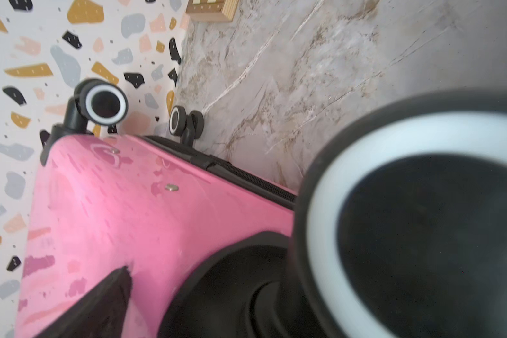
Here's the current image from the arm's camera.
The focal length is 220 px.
* **the wheel @ (195, 114) along-axis offset from the fingertips:** 331 mm
* **the wheel @ (195, 114) horizontal side vs hand:** Left
